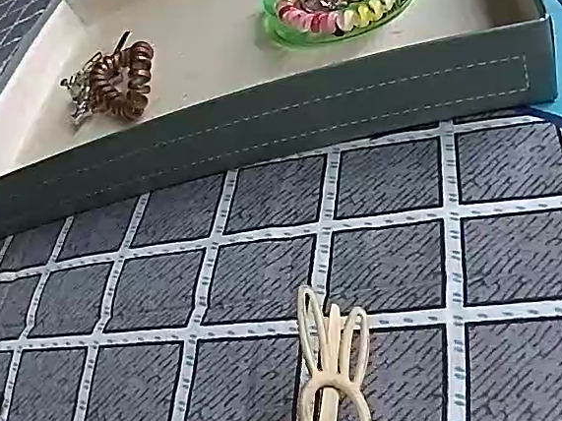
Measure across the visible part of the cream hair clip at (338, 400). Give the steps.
Physical span: about 1.6 cm
Edge pixels: (297, 400), (366, 400)
Span in pixels = 366 - 297 = 69 px
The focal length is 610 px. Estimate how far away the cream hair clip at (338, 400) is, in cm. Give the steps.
Distance = focal length * physical span / span in pixels = 610 * 1.6 / 69 = 14.1 cm
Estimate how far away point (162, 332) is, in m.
0.204
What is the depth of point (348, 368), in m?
0.146
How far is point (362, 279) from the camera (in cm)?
18.9
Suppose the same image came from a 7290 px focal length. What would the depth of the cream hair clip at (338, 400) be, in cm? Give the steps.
Distance = focal length * physical span / span in pixels = 7290 * 1.6 / 69 = 169.0 cm
